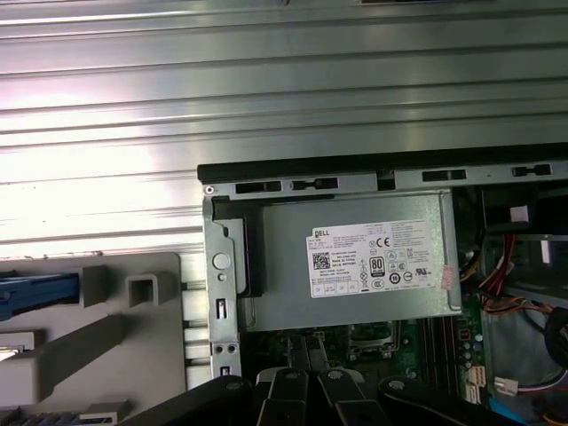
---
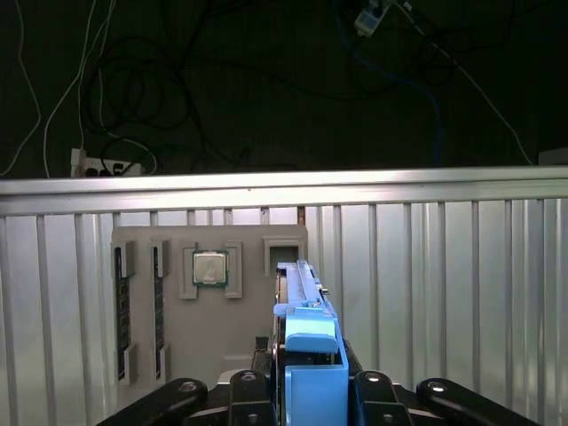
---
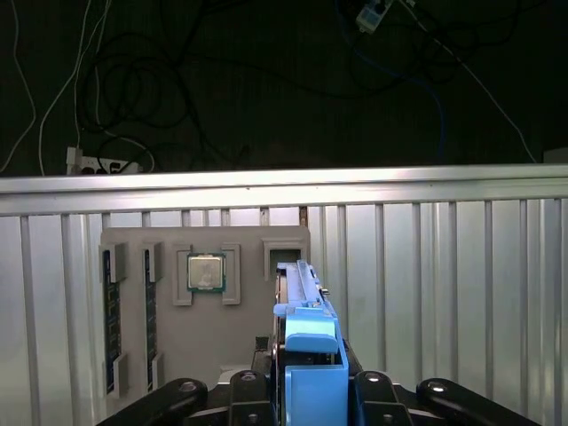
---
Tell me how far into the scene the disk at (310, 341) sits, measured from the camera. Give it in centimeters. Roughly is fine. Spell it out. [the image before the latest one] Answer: Twelve centimetres.
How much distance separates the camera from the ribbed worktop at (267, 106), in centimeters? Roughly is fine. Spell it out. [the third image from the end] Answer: Thirty-eight centimetres.
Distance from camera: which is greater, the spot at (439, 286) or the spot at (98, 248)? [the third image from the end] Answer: The spot at (98, 248).
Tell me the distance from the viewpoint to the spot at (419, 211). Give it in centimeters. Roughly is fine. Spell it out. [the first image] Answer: Twenty-two centimetres.
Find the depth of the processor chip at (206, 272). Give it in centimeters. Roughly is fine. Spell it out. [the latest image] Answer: Thirty-four centimetres.
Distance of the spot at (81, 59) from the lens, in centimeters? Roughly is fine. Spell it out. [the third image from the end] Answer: Thirty-eight centimetres.
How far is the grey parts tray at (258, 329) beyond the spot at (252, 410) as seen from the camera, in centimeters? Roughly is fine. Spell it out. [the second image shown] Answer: Twenty-nine centimetres.
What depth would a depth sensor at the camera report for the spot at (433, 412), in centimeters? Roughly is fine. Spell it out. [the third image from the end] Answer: Nine centimetres.
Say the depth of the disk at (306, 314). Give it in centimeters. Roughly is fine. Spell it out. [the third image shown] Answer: Fourteen centimetres.
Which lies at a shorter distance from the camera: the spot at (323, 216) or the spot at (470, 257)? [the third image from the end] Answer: The spot at (323, 216).
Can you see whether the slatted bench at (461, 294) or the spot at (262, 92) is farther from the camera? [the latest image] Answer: The spot at (262, 92).
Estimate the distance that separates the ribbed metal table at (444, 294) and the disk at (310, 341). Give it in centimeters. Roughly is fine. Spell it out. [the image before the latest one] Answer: Thirty-three centimetres.
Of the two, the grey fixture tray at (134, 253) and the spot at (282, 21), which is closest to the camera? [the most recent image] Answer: The grey fixture tray at (134, 253).
